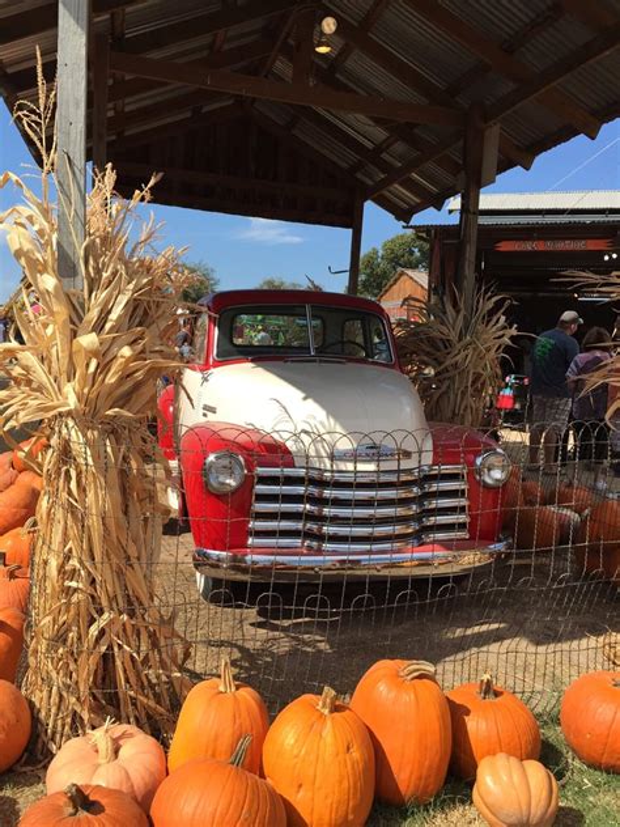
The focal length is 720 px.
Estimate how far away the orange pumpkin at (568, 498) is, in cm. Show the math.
Edge pixels: (550, 491), (591, 506)
True size ~ 33.5 cm
Apparent size = sqrt((591 - 550)**2 + (506 - 491)**2) = 44 px
Distance from the camera = focal length * true size / apparent size = 720 * 33.5 / 44 = 548.2 cm
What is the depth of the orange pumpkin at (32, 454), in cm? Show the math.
Edge pixels: (43, 437), (14, 468)
True size ~ 17.1 cm
Apparent size = sqrt((43 - 14)**2 + (468 - 437)**2) = 42 px
Distance from the camera = focal length * true size / apparent size = 720 * 17.1 / 42 = 293.1 cm
